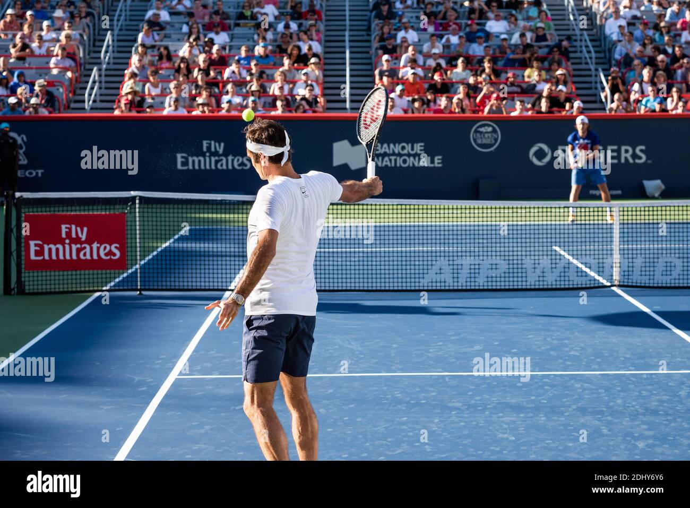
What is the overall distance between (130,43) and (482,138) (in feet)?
34.5

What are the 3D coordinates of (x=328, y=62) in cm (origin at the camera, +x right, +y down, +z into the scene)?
(-43, -514, 2617)

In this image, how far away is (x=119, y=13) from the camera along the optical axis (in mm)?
27578

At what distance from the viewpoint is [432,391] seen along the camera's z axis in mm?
7340

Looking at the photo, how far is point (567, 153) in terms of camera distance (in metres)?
22.0

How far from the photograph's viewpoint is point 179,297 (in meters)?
11.5

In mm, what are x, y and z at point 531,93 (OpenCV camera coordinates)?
(4385, -3767, 22938)

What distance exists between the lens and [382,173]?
71.6 ft

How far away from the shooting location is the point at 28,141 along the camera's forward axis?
21.3 m

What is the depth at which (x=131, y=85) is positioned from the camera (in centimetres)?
2219

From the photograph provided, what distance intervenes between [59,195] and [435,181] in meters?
11.7

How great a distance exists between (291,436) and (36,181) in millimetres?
16763

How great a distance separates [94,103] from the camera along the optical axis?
2403 centimetres

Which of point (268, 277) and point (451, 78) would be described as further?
point (451, 78)

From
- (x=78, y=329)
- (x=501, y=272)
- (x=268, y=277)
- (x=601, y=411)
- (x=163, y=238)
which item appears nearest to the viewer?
(x=268, y=277)

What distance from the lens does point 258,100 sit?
866 inches

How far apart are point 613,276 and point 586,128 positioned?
17.5 feet

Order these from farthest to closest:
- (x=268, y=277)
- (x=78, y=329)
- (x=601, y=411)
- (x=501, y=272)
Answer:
1. (x=501, y=272)
2. (x=78, y=329)
3. (x=601, y=411)
4. (x=268, y=277)

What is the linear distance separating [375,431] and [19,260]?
6.85 m

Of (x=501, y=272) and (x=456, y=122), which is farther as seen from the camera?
(x=456, y=122)

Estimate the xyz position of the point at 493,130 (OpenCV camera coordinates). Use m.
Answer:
(3.33, -2.77, 21.89)

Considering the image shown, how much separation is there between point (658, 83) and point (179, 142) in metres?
11.3

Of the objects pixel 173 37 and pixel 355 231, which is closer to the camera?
pixel 355 231
